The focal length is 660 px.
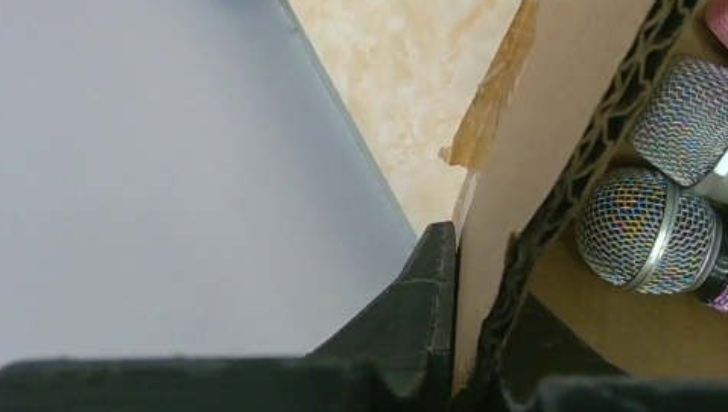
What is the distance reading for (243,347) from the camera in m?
0.48

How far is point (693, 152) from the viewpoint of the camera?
208 millimetres

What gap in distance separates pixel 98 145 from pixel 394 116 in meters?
0.21

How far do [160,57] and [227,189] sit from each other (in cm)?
12.2

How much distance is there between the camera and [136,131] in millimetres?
506

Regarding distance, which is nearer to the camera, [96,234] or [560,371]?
[560,371]

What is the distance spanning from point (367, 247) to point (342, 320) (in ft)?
0.24

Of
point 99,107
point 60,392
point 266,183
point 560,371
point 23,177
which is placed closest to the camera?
point 60,392

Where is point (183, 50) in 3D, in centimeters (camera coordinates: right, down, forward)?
(-14.7, -12.9, 56.2)

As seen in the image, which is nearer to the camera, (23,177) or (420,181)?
(23,177)

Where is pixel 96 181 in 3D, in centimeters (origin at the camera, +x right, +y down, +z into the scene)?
(-17.8, -1.7, 47.2)

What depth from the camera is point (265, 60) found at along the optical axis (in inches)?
24.00

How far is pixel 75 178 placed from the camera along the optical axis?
1.526ft

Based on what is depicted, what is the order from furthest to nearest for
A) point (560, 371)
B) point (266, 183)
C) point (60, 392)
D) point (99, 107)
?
1. point (266, 183)
2. point (99, 107)
3. point (560, 371)
4. point (60, 392)

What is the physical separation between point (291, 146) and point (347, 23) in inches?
4.79

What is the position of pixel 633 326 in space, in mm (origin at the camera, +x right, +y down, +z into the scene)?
(96, 43, 227)

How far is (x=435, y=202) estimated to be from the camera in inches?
19.80

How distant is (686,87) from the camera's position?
0.681 ft

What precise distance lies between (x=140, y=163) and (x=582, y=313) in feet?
1.20

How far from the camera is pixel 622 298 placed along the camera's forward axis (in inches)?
9.13

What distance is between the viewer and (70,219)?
0.45m

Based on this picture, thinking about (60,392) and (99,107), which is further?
(99,107)

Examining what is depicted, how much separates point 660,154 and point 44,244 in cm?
37.1
